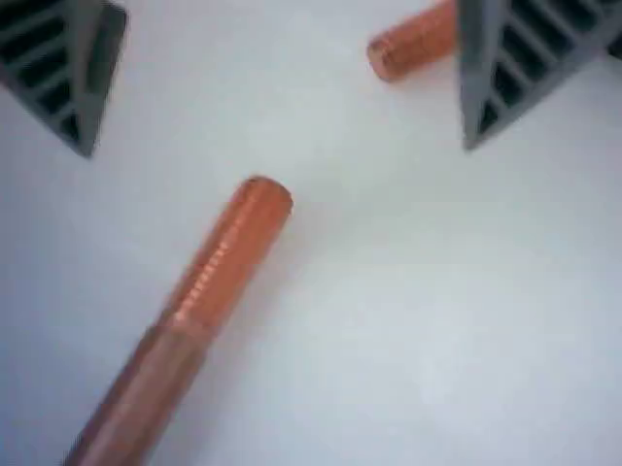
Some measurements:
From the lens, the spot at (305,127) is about 14.1 cm away.
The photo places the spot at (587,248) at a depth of 15.5 cm.
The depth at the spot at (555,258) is 15.6 cm.
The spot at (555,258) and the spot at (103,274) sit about 16.3 cm from each other.
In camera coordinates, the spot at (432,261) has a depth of 15.9 cm.
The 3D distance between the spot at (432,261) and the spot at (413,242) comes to 1.1 cm.
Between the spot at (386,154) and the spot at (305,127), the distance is 2.8 cm.
